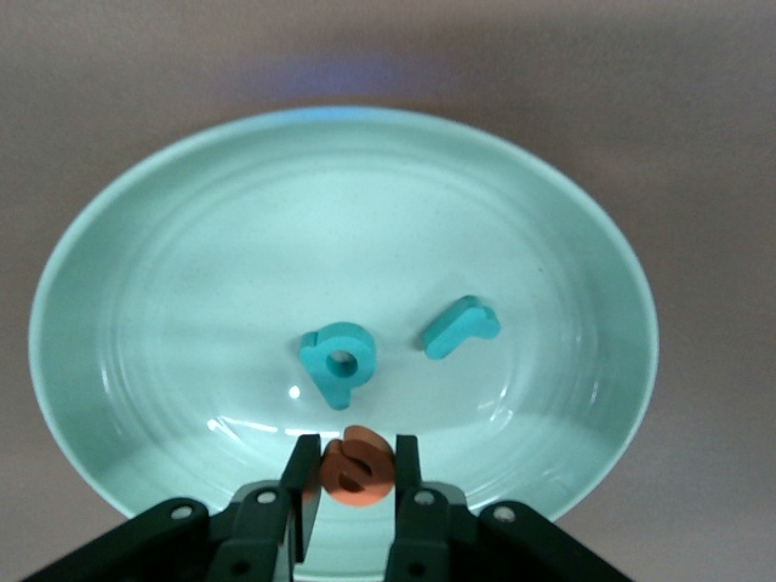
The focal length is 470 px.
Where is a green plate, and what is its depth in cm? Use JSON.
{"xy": [146, 279], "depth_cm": 14.8}
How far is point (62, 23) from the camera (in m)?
0.118
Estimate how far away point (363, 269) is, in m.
0.153
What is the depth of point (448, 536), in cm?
10.4
